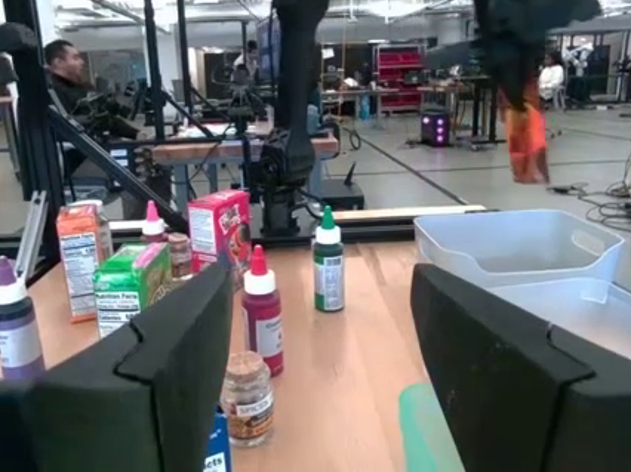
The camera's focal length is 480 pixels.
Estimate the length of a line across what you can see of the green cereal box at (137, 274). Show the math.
True span ≈ 7.5 cm
Endpoints: (97, 305), (167, 253)
Span in the image = sqrt((167 - 97)^2 + (305 - 253)^2) = 87 px
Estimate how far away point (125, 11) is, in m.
4.388
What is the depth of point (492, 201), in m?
3.319
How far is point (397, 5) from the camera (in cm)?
436.6
